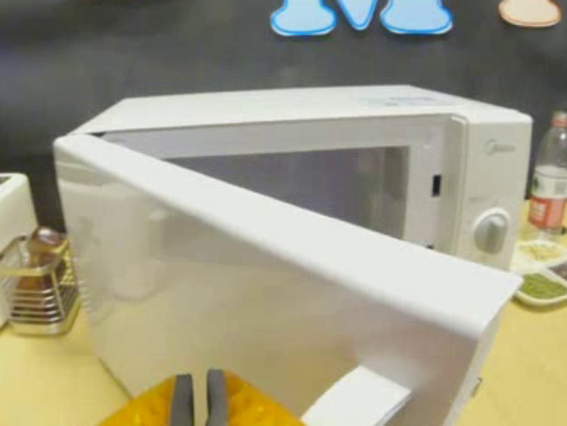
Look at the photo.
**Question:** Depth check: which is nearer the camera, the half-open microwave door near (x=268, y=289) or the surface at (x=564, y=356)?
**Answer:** the half-open microwave door near (x=268, y=289)

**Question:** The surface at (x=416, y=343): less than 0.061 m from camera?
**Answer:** nope

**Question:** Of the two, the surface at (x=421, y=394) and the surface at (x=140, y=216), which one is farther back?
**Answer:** the surface at (x=140, y=216)

